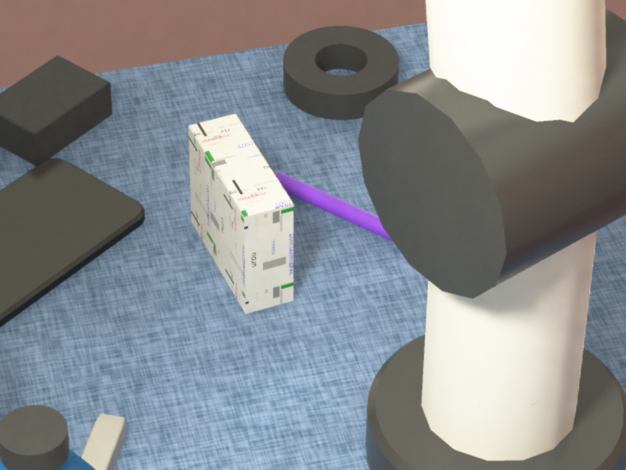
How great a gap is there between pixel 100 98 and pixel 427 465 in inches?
14.20

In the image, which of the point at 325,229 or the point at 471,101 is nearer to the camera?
the point at 471,101

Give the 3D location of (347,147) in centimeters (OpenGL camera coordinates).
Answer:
(2.0, 5.1, -136.6)

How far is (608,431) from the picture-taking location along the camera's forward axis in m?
1.14

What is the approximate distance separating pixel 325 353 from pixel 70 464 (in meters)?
0.26

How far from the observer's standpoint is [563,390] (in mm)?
1112

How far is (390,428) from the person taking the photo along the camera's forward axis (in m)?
1.14

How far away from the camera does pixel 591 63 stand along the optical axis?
99.8cm

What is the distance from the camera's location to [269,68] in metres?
1.42

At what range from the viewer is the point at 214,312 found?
1.26 m

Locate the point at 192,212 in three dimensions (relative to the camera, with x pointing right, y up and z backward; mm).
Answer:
(-68, 13, -1305)

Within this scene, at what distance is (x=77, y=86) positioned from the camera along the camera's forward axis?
1.37 meters

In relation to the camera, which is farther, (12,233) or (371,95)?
(371,95)

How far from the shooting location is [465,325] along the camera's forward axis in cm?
107.8

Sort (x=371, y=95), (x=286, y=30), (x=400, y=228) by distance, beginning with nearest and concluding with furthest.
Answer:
(x=400, y=228), (x=371, y=95), (x=286, y=30)

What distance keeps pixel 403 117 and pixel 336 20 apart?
1.58 meters

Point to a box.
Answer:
[52, 110]

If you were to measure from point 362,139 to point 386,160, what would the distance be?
0.02 metres
